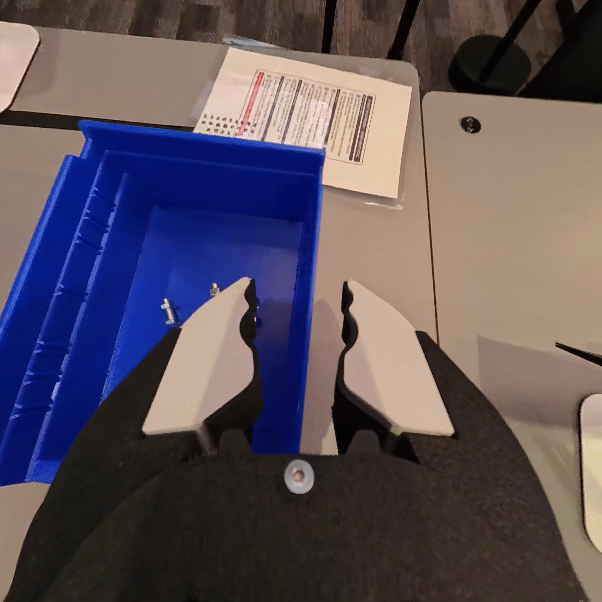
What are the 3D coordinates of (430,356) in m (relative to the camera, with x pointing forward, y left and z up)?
(0.081, -0.041, -0.018)

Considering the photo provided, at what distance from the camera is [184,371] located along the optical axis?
7.5 centimetres

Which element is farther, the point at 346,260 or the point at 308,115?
the point at 308,115

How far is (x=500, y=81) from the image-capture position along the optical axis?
123.3 cm

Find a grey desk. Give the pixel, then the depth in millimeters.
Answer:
(488, 260), 342 millimeters

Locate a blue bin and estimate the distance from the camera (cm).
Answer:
(202, 182), 26.5 cm

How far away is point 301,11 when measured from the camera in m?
1.414

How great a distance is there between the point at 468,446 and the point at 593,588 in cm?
41.4

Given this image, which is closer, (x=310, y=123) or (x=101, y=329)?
(x=101, y=329)

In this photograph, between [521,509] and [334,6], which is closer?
[521,509]

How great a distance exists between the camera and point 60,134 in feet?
1.084

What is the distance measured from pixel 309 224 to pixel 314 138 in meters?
0.185

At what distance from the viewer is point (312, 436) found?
0.259 meters

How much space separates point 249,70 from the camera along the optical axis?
0.368 meters

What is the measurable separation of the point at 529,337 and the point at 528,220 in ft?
0.555

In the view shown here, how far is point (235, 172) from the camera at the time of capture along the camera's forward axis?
0.812ft

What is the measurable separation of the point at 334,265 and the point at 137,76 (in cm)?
39.1

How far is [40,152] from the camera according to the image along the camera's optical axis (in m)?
0.323

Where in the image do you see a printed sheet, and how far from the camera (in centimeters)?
(368, 176), 33.3 centimeters

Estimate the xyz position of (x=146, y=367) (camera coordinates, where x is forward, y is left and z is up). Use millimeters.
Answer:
(76, 46, -20)
